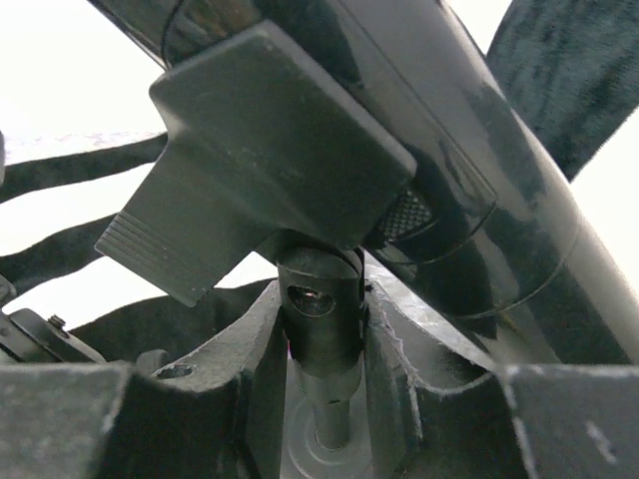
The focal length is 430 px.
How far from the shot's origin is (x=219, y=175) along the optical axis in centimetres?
8.4

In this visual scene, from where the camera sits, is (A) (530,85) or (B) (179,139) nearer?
(B) (179,139)

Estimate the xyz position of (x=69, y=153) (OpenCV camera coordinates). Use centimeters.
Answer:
(-23.8, -8.2, 41.5)

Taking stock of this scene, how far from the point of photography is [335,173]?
7.7 cm

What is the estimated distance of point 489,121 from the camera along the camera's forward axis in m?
0.086

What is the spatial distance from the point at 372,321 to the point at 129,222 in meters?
0.061

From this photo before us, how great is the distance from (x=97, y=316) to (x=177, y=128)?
0.274m

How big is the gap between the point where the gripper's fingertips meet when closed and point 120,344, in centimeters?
20.9

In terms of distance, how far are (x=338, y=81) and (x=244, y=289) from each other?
0.264 metres

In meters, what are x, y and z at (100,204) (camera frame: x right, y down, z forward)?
(-0.193, -0.031, 0.385)

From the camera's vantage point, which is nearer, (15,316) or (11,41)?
(15,316)

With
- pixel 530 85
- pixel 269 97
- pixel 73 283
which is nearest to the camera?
pixel 269 97

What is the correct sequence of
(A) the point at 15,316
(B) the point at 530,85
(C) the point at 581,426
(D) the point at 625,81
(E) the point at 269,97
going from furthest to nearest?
(B) the point at 530,85
(D) the point at 625,81
(A) the point at 15,316
(E) the point at 269,97
(C) the point at 581,426

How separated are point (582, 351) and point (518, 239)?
0.049 meters

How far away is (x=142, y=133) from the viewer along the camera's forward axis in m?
0.521

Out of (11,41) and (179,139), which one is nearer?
(179,139)

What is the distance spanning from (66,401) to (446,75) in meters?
0.076

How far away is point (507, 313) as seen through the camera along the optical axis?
0.110m

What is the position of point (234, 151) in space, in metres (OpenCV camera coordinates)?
(-0.015, -0.016, 0.077)

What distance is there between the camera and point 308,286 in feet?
0.351

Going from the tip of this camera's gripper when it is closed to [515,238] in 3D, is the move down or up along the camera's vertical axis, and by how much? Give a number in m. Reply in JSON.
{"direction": "up", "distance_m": 0.018}

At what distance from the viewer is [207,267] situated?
102mm

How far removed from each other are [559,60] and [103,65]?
1.511 feet

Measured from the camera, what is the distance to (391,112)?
76 mm

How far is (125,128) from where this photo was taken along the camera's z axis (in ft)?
1.759

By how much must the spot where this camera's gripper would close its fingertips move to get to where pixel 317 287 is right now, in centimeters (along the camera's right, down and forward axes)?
(-0.3, -0.5, -4.2)

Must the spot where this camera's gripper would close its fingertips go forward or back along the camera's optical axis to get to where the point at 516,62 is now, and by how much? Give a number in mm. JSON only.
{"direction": "forward", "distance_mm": 101}
